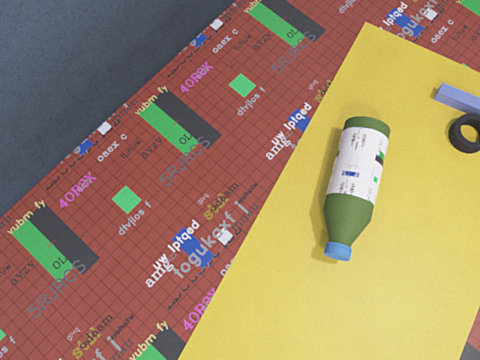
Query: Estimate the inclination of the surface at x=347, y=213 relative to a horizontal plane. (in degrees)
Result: 26 degrees
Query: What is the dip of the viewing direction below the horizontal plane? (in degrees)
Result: 72 degrees
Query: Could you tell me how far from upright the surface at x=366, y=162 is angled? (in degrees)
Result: 82 degrees
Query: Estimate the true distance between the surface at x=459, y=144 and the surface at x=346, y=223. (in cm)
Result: 19.6 cm
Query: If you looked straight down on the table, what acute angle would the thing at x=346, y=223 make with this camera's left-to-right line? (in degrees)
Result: 73 degrees
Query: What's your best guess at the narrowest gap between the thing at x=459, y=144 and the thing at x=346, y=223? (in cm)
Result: 8.6 cm
